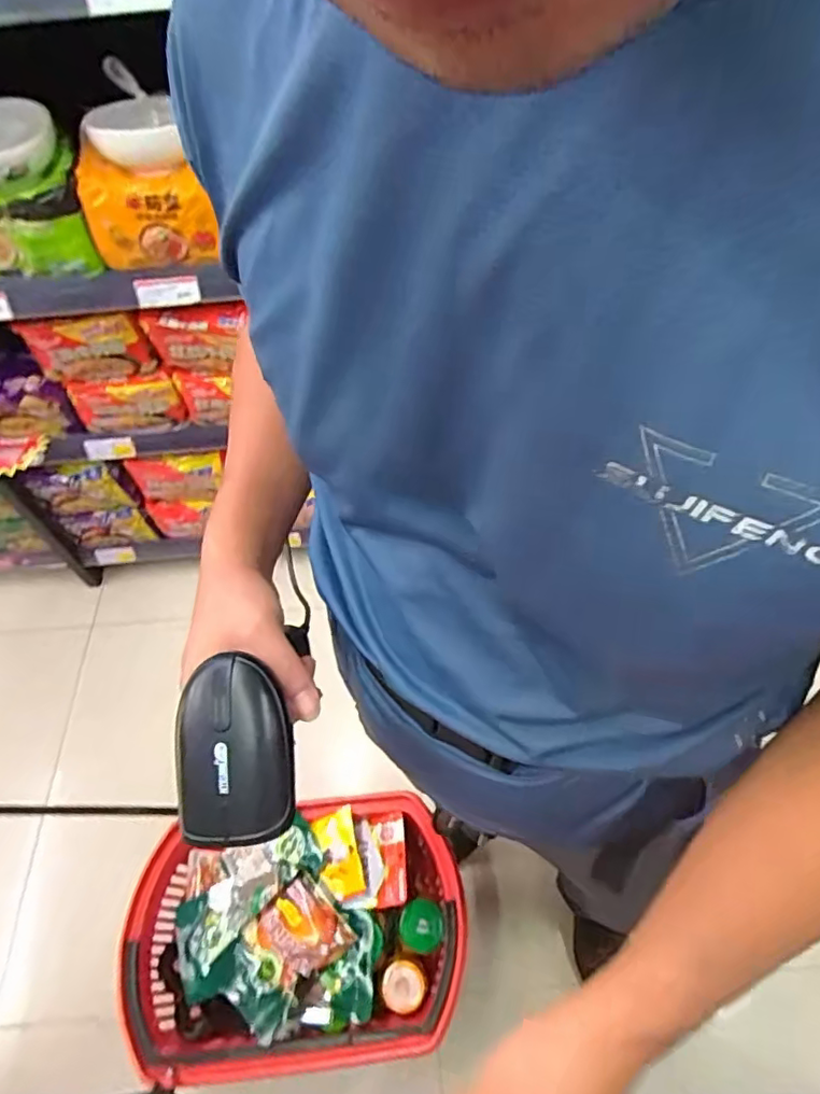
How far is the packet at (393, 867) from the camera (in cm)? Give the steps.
Opposite edges: (387, 813), (392, 908)
Actual span ~ 14.1 cm
Apparent span = sqrt((392 - 387)**2 + (908 - 813)**2) = 95 px
Focal length ~ 610 px
Depth = focal length * actual span / apparent span = 610 * 14.1 / 95 = 90.5 cm
